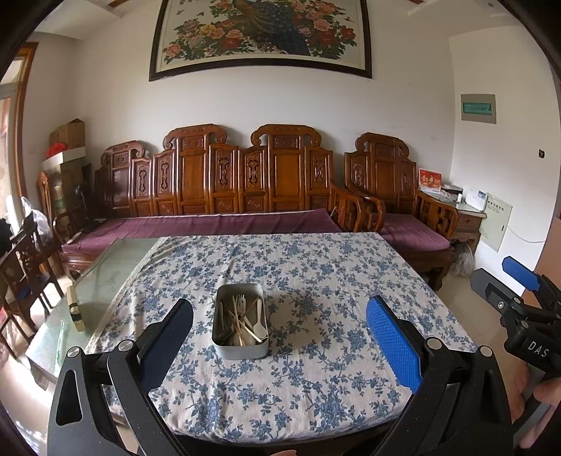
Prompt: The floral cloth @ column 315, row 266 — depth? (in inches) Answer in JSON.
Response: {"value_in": 29.6}

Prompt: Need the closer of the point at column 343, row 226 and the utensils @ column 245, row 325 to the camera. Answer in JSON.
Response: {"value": "utensils @ column 245, row 325"}

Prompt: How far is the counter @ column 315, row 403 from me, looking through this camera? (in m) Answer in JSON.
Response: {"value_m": 0.321}

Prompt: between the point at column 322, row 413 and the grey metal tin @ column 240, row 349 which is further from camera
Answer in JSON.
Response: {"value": "grey metal tin @ column 240, row 349"}

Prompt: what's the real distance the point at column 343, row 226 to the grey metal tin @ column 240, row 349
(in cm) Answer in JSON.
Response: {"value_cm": 108.1}

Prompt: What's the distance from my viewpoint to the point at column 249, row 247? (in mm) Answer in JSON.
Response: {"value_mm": 865}

